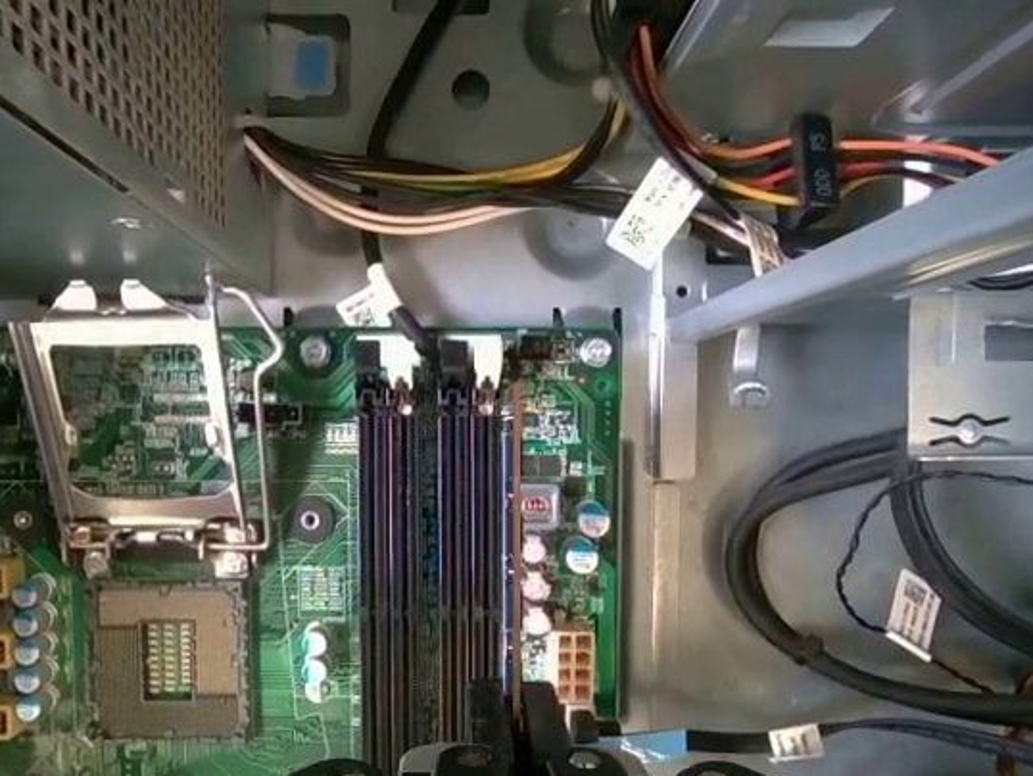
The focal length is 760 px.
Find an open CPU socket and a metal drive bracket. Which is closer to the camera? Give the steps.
Open CPU socket: at (169, 665), depth ≈ 19.8 cm
Metal drive bracket: at (922, 233), depth ≈ 9.1 cm
Comparison: 9.1 < 19.8
Closer: metal drive bracket
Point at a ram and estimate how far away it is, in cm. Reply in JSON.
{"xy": [513, 556], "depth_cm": 18.8}
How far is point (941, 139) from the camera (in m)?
0.181
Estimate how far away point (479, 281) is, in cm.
20.4
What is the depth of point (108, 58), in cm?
10.6
